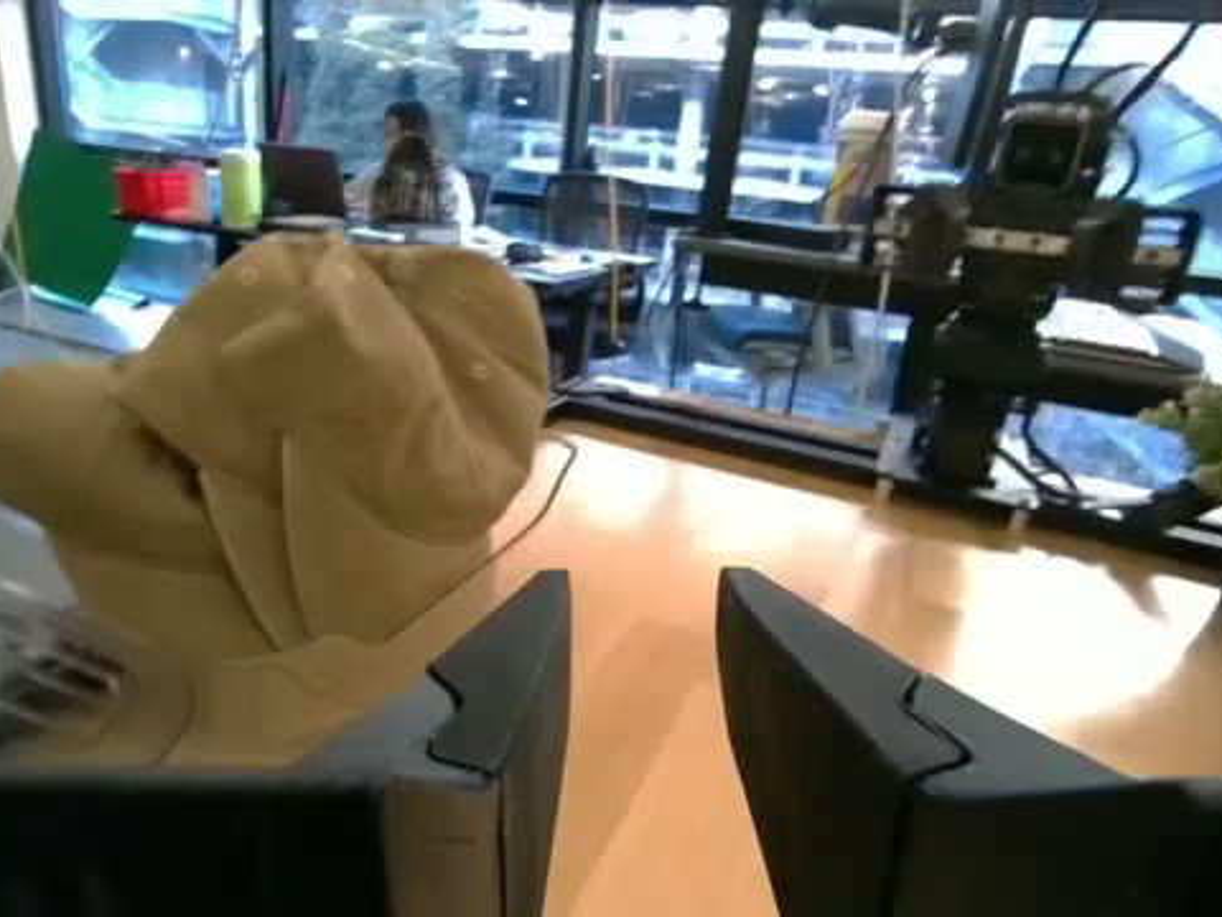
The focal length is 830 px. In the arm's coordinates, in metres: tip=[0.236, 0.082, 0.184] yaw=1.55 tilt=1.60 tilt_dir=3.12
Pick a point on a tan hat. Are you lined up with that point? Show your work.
Tan hat: pixel (294, 459)
Going straight down, the gripper lands: below the picture
Gap right in the picture ≈ -0.105 m
Gap up in the picture ≈ 0.209 m
Picture right, in the arm's axes = (cos(yaw), sin(yaw)) = (cos(1.55), sin(1.55)) = (0.021, 1.000)
Picture up, in the arm's axes = (-sin(yaw), cos(yaw)) = (-1.000, 0.021)
Move = gap right · picture right + gap up · picture up = -0.105 · (0.021, 1.000) + 0.209 · (-1.000, 0.021) = (-0.211, -0.101) m
Goal = tip + move = (0.236, 0.082) + (-0.211, -0.101) = (0.025, -0.019) m
Distance to move = √((-0.211)² + (-0.101)²) = 0.234 m
Lined up (within 0.02 m)? 0.234 ≥ 0.02, so no
